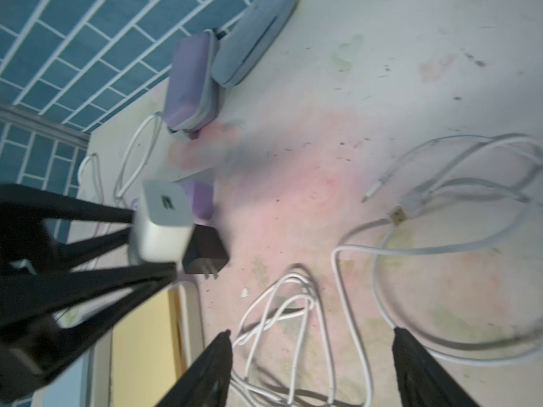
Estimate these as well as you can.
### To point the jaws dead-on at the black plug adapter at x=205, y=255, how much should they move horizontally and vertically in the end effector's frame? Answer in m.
To center the black plug adapter at x=205, y=255 on the tool axis, the gripper moves 0.117 metres left and 0.077 metres down.

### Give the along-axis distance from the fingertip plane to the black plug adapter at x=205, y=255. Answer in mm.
150 millimetres or so.

